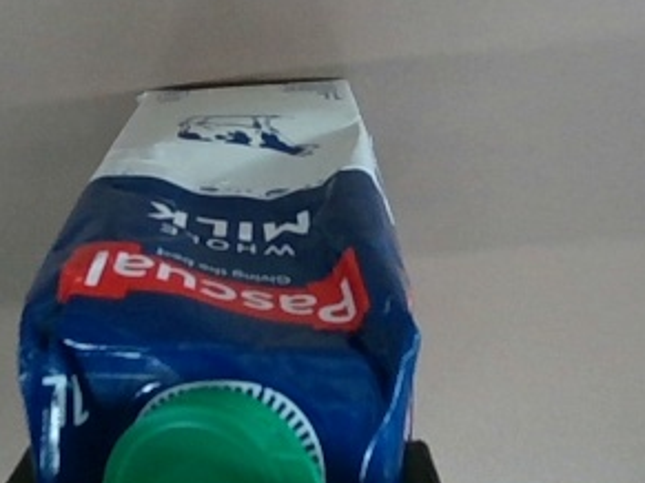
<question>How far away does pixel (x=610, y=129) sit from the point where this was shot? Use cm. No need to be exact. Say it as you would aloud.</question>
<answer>Thirty-one centimetres</answer>
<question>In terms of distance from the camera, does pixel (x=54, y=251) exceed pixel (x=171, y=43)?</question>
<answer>Nope</answer>
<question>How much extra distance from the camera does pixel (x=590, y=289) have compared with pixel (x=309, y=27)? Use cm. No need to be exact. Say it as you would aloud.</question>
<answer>Six centimetres</answer>
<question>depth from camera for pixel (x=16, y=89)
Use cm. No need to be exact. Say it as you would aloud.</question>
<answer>Thirty centimetres</answer>
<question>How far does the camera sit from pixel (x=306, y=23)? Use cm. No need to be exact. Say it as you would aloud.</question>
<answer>Twenty-nine centimetres</answer>
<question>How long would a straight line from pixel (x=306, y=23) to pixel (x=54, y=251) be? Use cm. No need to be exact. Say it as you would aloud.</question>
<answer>Sixteen centimetres</answer>
